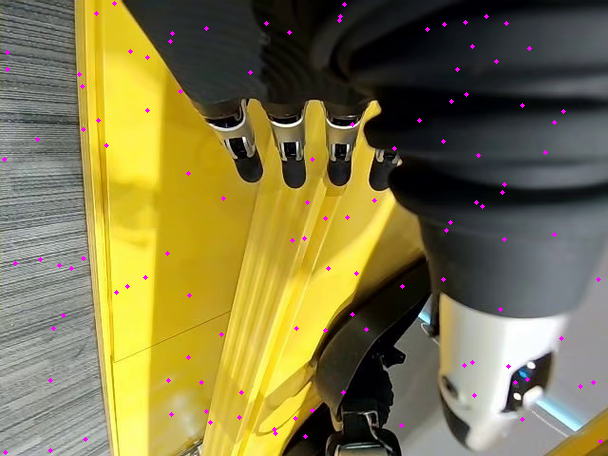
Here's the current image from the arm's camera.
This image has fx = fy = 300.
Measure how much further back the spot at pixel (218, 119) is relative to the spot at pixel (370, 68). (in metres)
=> 0.057 m
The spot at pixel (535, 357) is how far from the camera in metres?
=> 0.068 m
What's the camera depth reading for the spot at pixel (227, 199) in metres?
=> 0.567 m
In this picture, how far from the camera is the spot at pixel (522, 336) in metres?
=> 0.064 m
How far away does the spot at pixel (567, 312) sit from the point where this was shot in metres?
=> 0.060 m
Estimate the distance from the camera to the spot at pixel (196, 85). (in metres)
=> 0.080 m
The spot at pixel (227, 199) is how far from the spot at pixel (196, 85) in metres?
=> 0.505 m
